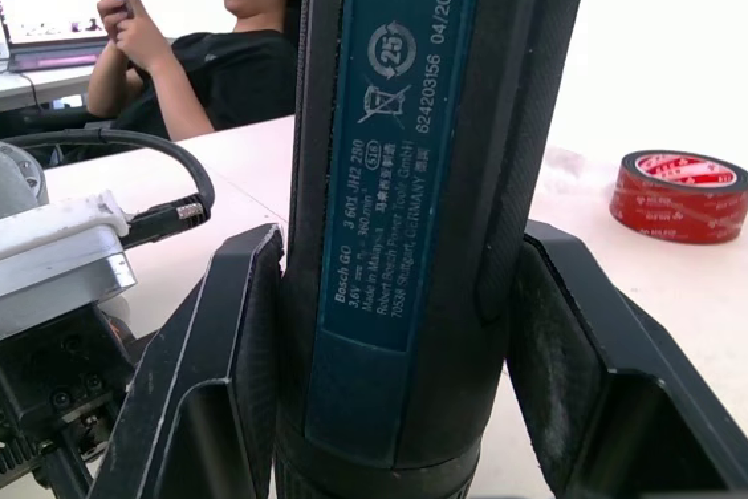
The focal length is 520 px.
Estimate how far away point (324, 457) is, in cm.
8.3
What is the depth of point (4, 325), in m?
0.117
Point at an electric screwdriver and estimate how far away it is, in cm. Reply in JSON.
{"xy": [440, 11], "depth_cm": 5.8}
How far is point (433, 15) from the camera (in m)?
0.059
